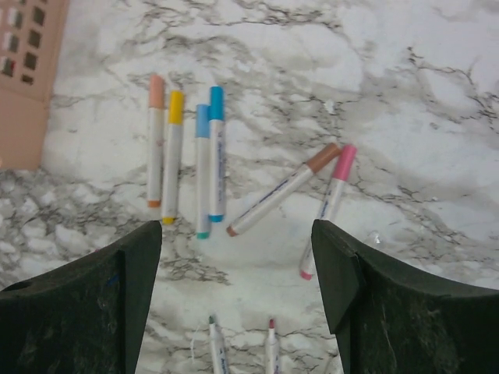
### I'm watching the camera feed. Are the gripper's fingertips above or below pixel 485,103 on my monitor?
Below.

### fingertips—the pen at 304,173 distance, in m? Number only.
0.131

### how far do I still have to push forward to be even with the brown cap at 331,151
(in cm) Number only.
11.1

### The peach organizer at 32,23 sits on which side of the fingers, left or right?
left

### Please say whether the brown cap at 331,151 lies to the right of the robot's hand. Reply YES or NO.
YES.

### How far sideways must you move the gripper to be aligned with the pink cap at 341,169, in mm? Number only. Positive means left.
-86

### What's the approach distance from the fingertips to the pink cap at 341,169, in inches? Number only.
3.8

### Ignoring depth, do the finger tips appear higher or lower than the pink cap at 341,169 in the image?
Lower.

